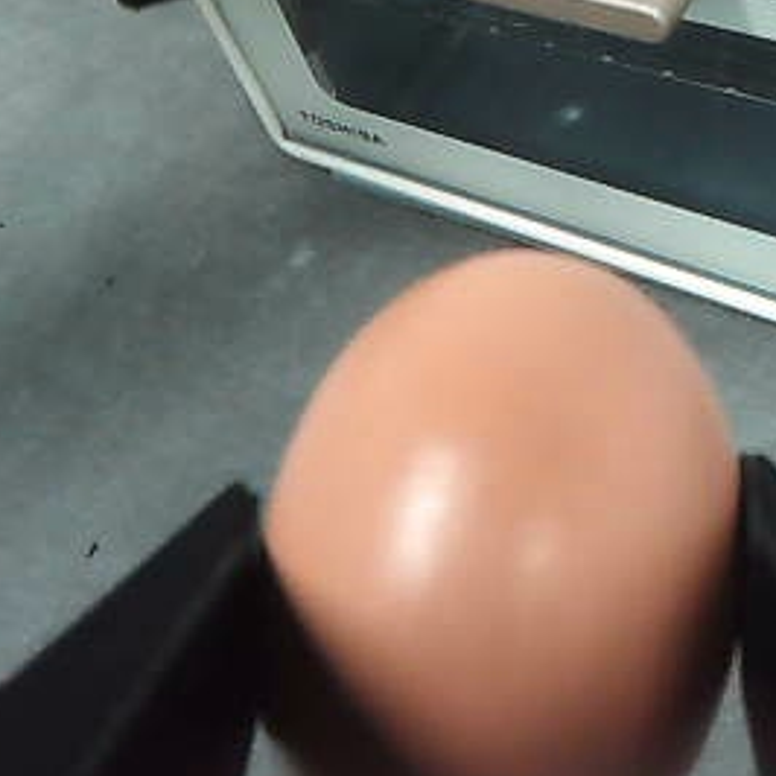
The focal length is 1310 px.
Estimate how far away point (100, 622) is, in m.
0.092
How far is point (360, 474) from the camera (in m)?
0.105
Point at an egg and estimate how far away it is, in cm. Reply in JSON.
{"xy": [503, 511], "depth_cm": 10.0}
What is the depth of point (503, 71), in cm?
51.9
